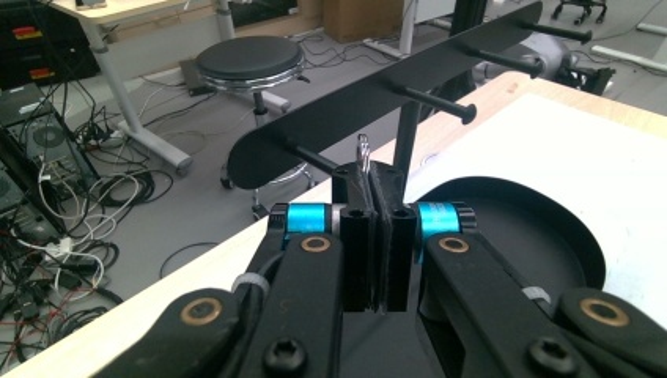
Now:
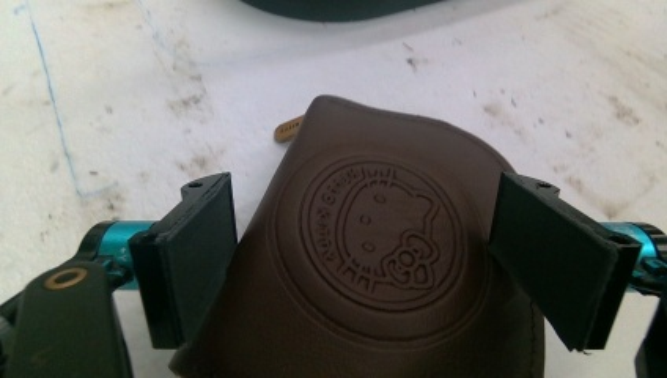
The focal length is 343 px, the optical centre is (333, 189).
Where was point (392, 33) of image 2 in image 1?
out of view
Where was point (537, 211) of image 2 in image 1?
on the gripper
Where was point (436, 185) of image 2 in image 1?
out of view
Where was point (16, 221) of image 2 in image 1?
out of view
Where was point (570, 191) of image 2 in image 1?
out of view
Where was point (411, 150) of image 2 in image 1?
out of view
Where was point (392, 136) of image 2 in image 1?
out of view
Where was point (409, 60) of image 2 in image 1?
out of view
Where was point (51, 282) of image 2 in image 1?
on the gripper
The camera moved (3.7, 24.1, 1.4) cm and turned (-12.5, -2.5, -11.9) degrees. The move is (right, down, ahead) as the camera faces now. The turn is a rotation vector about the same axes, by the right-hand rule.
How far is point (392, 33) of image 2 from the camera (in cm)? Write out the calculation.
Match in image 1: out of view, so can't triangulate
Depth ~ 20.7 cm
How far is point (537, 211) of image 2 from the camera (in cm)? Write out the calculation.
Match in image 1: it moves with the camera, so can't triangulate
Depth ~ 7.8 cm
